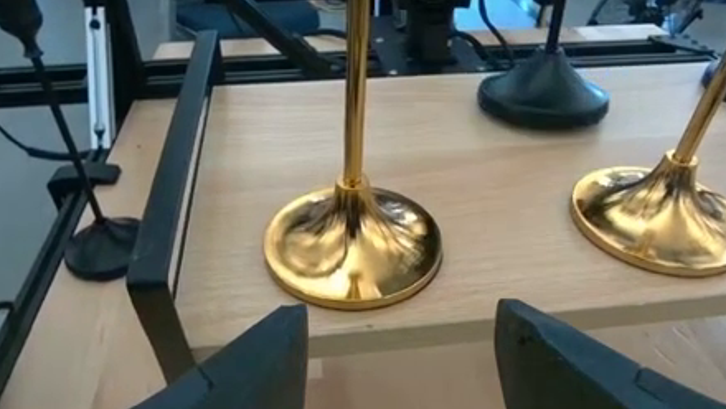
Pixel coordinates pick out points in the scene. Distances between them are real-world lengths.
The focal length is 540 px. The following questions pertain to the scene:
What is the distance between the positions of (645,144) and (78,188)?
0.459 metres

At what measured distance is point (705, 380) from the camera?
13.03 inches

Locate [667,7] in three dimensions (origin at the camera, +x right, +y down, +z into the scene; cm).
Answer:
(155.8, -100.7, 278.5)

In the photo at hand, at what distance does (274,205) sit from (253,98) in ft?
0.353

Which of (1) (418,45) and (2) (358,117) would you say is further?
(1) (418,45)

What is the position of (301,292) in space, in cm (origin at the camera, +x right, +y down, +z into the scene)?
(-2.2, 3.1, 18.6)

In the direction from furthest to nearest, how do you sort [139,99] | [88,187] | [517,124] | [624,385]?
1. [139,99]
2. [88,187]
3. [517,124]
4. [624,385]

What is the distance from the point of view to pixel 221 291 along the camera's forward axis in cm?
18.9

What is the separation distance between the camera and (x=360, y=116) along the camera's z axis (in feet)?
0.571

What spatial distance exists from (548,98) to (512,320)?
0.215 meters

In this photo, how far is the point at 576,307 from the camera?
0.186m

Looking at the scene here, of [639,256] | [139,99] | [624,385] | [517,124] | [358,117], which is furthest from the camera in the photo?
[139,99]

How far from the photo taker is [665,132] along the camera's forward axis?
0.284 m

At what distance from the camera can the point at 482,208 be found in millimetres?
230

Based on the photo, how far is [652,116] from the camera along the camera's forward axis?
29.9 cm

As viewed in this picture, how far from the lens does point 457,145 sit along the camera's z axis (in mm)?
273

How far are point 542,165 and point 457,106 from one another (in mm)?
70

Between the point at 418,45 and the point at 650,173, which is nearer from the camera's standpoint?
the point at 650,173

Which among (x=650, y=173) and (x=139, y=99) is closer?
(x=650, y=173)

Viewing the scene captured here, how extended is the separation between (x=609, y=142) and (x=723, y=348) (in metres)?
0.186

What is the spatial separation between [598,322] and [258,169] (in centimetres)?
16.0

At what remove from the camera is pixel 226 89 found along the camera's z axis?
32.5cm

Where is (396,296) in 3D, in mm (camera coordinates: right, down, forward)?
(12, 32, 185)
